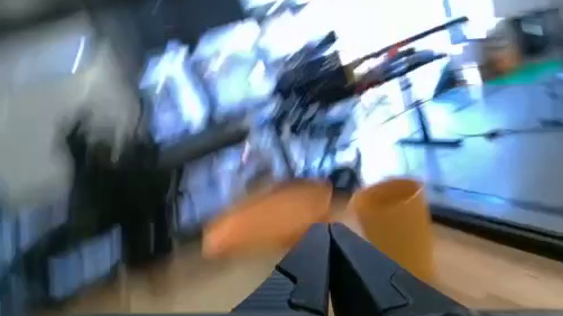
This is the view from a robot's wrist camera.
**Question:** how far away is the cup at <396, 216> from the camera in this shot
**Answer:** ~34.4 cm

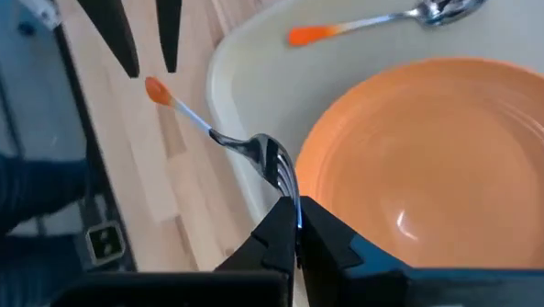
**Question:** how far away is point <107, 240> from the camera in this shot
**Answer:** ~36.8 cm

